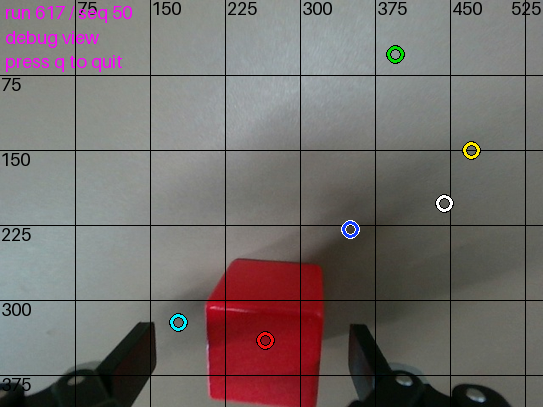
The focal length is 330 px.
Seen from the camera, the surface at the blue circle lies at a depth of 0.169 meters.
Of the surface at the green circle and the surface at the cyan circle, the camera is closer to the surface at the green circle.
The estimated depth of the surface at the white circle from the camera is 0.161 meters.
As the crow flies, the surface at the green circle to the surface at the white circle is 0.074 meters.
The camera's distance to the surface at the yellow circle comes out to 0.153 meters.
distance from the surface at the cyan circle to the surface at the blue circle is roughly 0.113 meters
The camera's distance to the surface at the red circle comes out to 0.135 meters.
